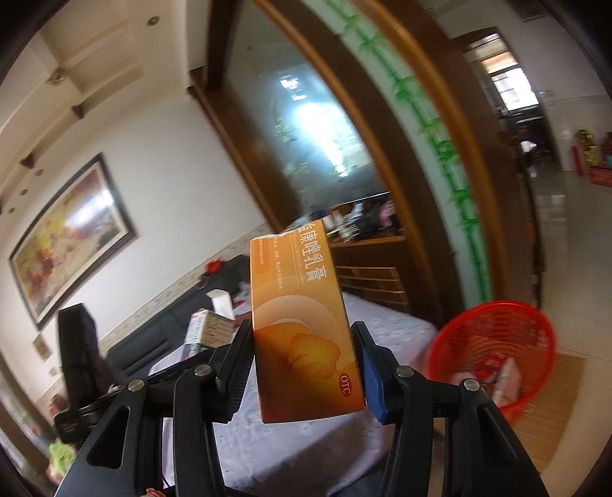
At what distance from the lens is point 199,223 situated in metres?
1.992

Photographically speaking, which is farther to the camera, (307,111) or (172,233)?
(172,233)

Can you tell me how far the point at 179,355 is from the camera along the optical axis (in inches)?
37.44

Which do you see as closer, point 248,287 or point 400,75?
point 400,75

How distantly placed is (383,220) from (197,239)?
176.9 centimetres

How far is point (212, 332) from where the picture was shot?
0.213 m

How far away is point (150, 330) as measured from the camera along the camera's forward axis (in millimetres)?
1702

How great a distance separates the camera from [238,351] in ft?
0.312

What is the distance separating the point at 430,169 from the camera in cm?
55.4

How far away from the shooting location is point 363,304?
0.604m

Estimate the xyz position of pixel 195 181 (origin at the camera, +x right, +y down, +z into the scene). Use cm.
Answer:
(-98.4, -77.2, 192.4)

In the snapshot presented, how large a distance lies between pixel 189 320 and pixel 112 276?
0.940 metres

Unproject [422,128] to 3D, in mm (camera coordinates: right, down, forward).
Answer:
(323, -364, 490)

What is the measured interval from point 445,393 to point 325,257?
3.52 inches

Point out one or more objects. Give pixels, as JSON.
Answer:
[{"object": "framed painting", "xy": [73, 237]}]

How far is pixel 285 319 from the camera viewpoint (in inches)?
4.46

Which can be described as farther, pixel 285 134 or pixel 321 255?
pixel 285 134

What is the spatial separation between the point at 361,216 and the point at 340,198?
0.907 feet
